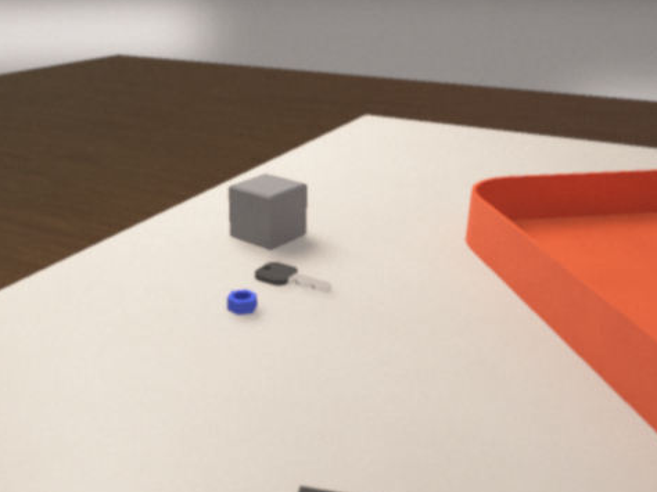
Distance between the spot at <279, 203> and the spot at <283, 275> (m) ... 0.049
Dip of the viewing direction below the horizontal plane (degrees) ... 23
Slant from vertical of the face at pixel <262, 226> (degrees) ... 0
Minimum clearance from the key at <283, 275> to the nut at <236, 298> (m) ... 0.021
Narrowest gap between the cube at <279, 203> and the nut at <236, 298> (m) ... 0.061
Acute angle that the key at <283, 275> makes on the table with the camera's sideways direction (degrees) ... 30
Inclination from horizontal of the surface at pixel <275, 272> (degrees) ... 2
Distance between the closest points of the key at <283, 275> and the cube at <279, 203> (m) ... 0.021
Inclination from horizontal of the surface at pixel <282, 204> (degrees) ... 90
